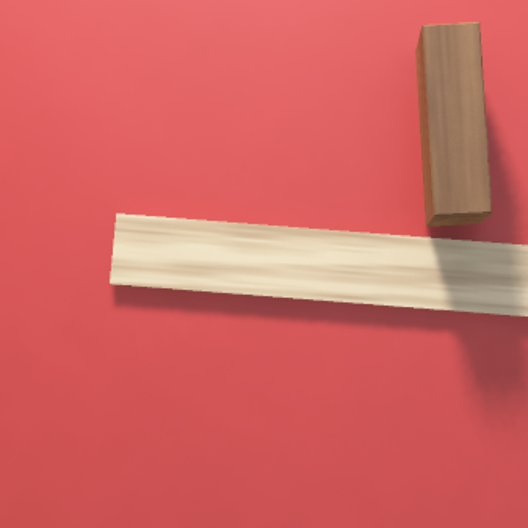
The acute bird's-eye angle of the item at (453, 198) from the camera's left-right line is 87°.
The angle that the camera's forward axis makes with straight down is 7°.
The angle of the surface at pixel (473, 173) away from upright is 90°.
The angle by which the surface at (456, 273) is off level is 0°.
